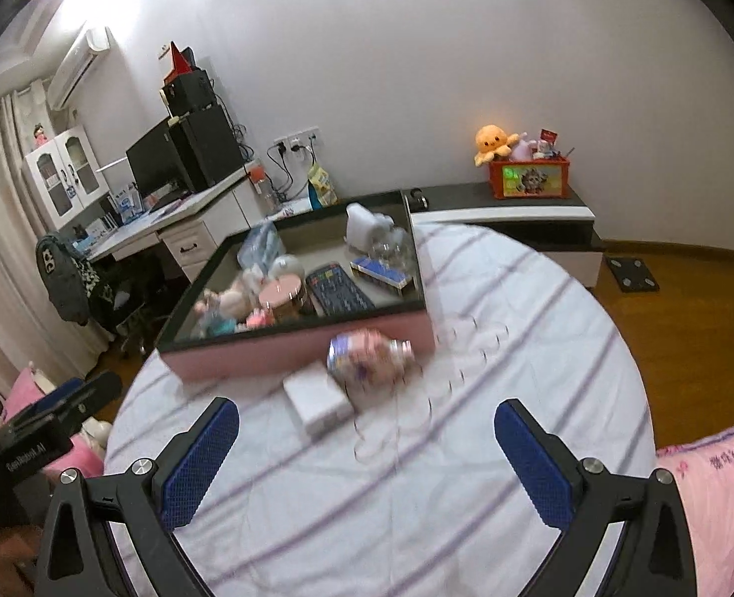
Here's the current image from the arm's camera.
> Do you have the box in sight? Yes or no?
yes
> remote visible? Yes or no?
yes
